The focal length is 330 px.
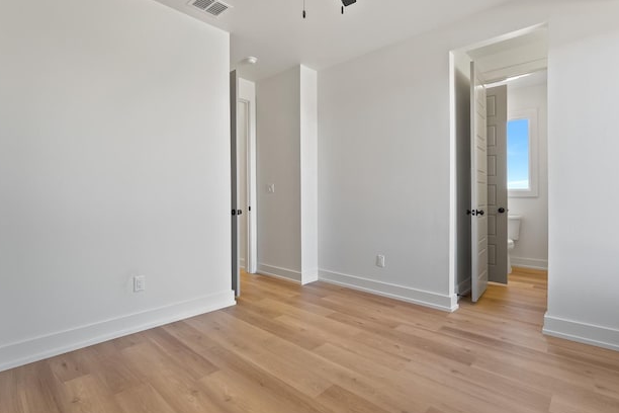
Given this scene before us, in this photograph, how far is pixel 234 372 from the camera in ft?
6.44

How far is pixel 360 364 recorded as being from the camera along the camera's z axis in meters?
2.04

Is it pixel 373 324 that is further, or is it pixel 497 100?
pixel 497 100

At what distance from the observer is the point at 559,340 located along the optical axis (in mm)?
2360

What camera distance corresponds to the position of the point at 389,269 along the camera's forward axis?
3.44 m

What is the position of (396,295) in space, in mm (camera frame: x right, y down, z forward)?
(880, 891, 3365)

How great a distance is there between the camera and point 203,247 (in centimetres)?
297

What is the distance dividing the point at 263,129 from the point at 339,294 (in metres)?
2.31

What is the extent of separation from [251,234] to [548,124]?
11.0 ft

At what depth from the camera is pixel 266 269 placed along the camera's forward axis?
4378mm

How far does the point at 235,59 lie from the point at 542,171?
166 inches

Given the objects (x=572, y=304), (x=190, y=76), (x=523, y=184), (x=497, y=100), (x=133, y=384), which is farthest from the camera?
(x=523, y=184)

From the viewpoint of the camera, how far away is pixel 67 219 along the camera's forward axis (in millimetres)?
2208

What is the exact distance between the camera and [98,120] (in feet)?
7.69

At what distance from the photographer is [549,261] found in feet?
8.11

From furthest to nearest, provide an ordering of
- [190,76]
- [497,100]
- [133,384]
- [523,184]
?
[523,184], [497,100], [190,76], [133,384]

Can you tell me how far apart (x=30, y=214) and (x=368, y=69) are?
3.18m

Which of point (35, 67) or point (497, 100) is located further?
point (497, 100)

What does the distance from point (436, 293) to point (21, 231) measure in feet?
10.5

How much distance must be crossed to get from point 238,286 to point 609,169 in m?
3.09

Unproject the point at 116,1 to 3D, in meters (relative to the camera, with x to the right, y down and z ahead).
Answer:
(-1.39, -1.48, 2.41)

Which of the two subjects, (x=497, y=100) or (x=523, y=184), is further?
(x=523, y=184)

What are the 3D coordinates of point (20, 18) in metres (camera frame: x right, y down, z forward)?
(-1.77, -1.15, 2.04)
